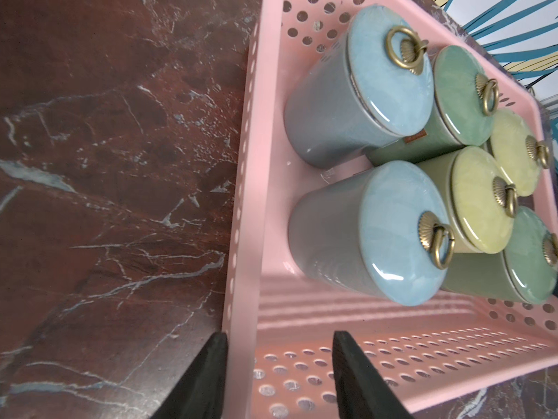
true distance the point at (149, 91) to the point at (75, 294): 130 mm
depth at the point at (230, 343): 88 mm
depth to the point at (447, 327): 251 mm
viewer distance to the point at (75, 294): 135 mm
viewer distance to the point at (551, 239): 208 mm
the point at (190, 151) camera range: 172 mm
